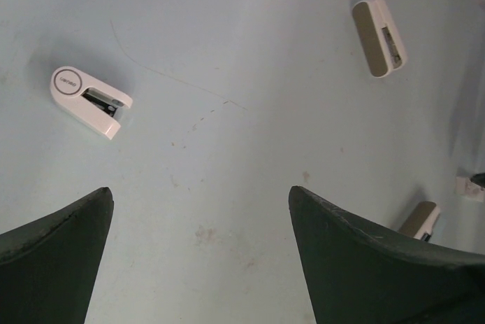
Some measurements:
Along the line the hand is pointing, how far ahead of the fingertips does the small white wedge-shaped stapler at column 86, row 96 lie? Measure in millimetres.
119mm
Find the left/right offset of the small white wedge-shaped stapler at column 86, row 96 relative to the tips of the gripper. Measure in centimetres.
9.7cm to the left
